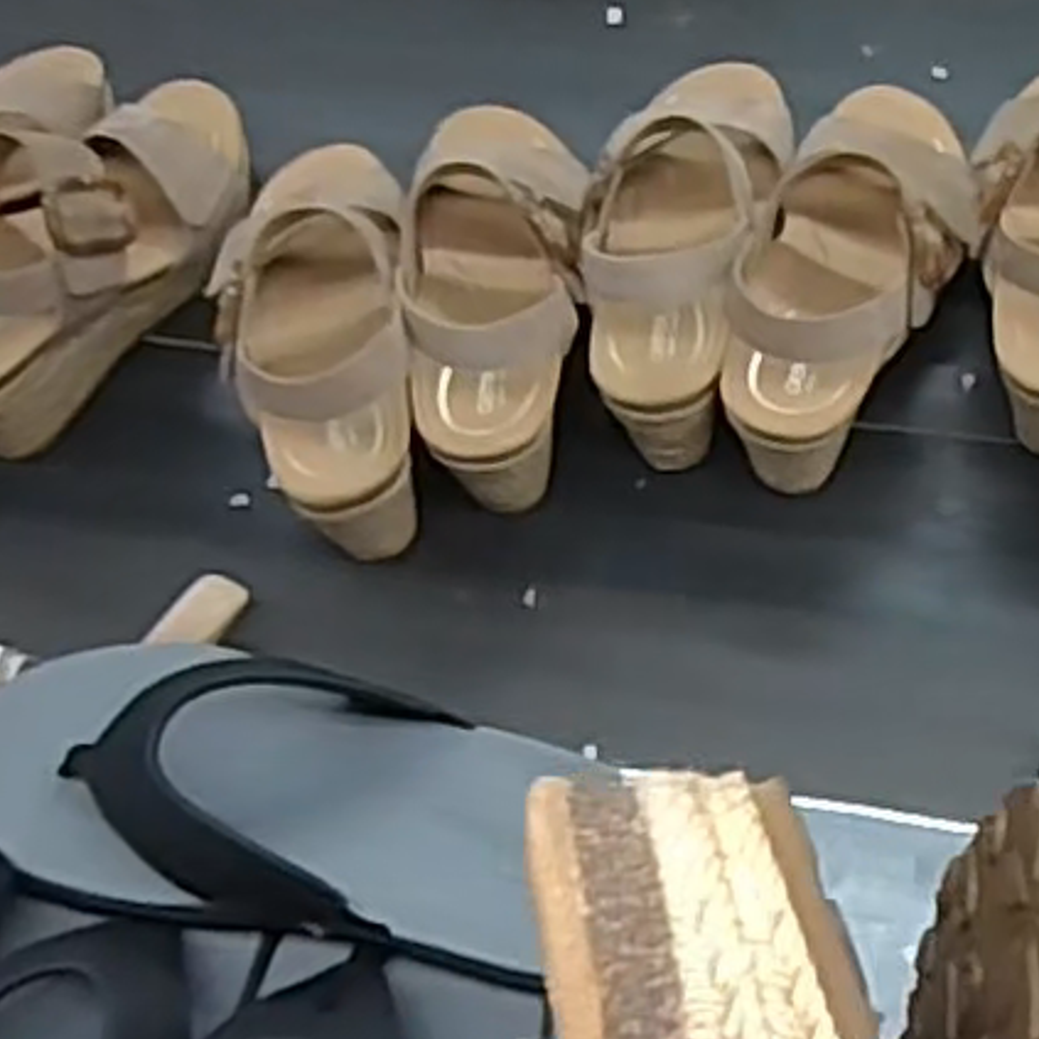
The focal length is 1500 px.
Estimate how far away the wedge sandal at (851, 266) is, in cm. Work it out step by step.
Opposite edges: (939, 113), (735, 436)
Actual size ≈ 17.9 cm
Size in the image = √((939 − 735)² + (436 − 113)²) = 382 px
Distance = focal length × actual size / size in the image = 1500 × 17.9 / 382 = 70.3 cm
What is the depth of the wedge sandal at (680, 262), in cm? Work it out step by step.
Opposite edges: (753, 63), (641, 458)
Actual size ≈ 19.5 cm
Size in the image = √((753 − 641)² + (458 − 63)²) = 411 px
Distance = focal length × actual size / size in the image = 1500 × 19.5 / 411 = 71.2 cm
